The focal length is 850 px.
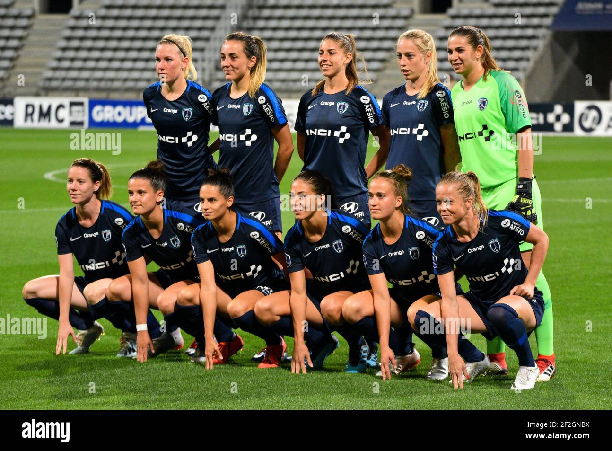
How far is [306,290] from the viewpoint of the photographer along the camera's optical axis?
5.56 m

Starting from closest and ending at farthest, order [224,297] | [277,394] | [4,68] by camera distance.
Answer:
[277,394]
[224,297]
[4,68]

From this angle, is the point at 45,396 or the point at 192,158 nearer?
the point at 45,396

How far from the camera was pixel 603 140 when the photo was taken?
22.8m

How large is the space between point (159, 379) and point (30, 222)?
281 inches

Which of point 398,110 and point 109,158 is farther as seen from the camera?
point 109,158

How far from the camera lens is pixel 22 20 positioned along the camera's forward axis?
3446 cm

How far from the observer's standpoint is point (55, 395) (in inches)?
188

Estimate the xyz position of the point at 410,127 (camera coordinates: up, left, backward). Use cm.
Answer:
(62, -66, -539)

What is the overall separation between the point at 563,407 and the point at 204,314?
222 cm

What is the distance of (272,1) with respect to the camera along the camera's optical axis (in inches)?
1287

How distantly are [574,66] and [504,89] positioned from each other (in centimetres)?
2587

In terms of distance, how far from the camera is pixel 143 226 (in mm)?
5644

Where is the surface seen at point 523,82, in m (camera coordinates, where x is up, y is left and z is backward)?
(4.56, -6.92, -27.22)

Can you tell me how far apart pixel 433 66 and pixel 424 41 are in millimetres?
179

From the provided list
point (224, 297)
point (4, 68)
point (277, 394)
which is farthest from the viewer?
point (4, 68)

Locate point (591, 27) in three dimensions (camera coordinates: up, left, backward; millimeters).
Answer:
(6238, -9021, -26974)

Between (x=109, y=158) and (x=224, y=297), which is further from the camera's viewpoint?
(x=109, y=158)

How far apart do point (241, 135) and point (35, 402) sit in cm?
218

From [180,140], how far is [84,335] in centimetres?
150

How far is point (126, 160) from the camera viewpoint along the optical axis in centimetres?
1869

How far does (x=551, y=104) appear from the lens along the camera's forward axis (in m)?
23.8

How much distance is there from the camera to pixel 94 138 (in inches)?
962
